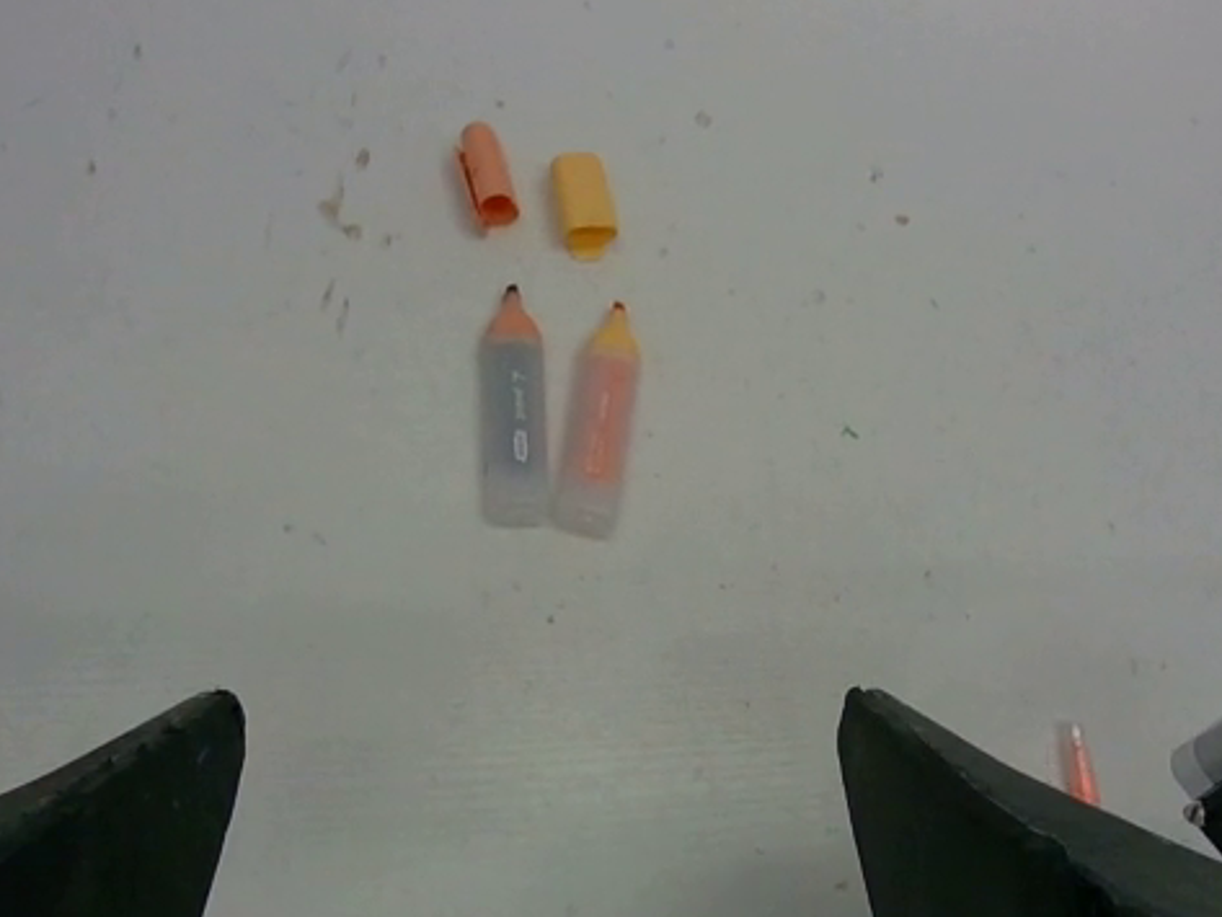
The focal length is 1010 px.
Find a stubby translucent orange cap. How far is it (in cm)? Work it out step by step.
Location: (481, 161)
Endpoints: (471, 126), (501, 224)
Size in pixels = sqrt((501 - 471)**2 + (224 - 126)**2) = 102 px
Real size ~ 4.2 cm
Depth = focal length * real size / size in pixels = 1010 * 4.2 / 102 = 41.6 cm
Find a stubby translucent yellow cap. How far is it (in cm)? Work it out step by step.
Location: (579, 174)
Endpoints: (576, 154), (595, 256)
Size in pixels = sqrt((595 - 576)**2 + (256 - 154)**2) = 104 px
Real size ~ 4.4 cm
Depth = focal length * real size / size in pixels = 1010 * 4.4 / 104 = 42.7 cm
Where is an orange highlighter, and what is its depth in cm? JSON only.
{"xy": [608, 368], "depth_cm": 40.7}
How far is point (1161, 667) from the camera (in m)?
0.436
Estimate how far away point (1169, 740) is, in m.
0.424
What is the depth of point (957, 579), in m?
0.426
